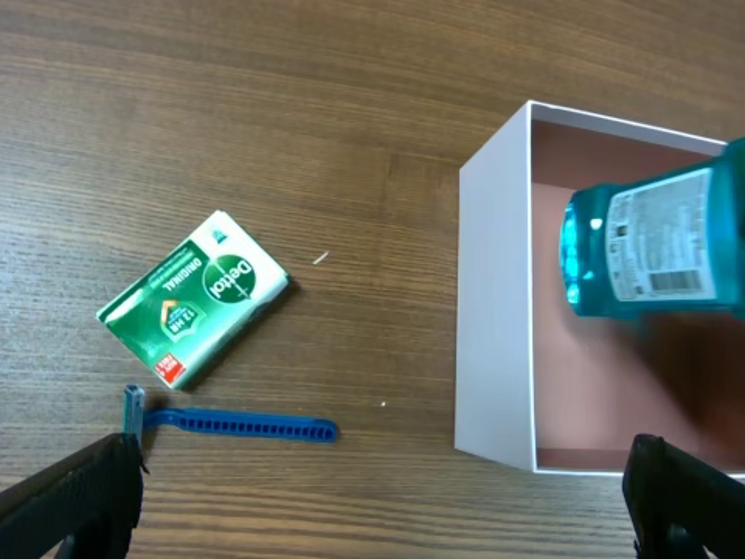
Question: Quick one: lateral offset from the jaws to the green soap carton seen at [183, 311]?
Answer: Left 10.6 centimetres.

Question: How much left-right adjustment before the fingers are lined up with the blue mouthwash bottle seen at [658, 255]?
Answer: Right 12.7 centimetres.

Question: What forward distance along the approach axis separates the fingertips from the green soap carton seen at [183, 311]?
Answer: ~16.0 centimetres.

Question: Along the tool's pointing axis, how far past the tip is the blue mouthwash bottle seen at [658, 255]?
Answer: ~14.3 centimetres.

